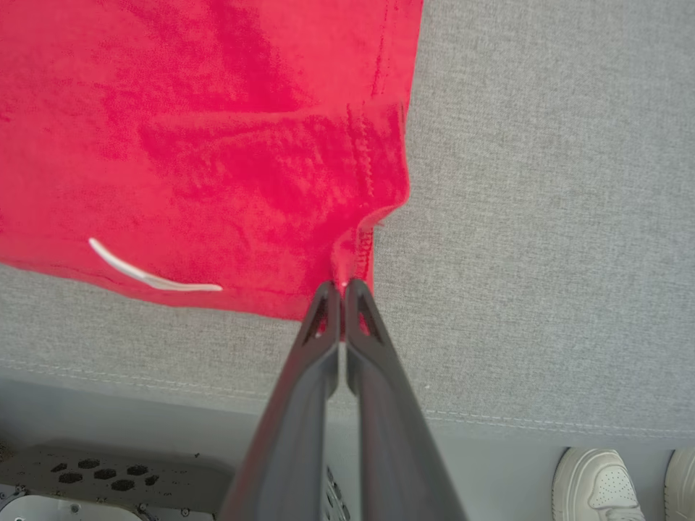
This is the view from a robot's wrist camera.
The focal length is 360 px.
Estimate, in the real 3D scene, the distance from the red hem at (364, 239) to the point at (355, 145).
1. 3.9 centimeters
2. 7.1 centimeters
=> 1.
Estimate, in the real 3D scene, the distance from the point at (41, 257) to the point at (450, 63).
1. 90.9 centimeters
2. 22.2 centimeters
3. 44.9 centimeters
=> 2.
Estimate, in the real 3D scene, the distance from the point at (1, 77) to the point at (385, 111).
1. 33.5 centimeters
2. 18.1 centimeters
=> 2.
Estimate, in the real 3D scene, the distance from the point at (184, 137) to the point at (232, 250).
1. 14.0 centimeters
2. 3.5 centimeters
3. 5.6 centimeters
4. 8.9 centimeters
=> 3.
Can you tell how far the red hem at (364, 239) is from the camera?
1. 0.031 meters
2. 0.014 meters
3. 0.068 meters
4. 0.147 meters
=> 4.
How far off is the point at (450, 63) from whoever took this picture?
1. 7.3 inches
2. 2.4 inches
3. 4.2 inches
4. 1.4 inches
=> 1.
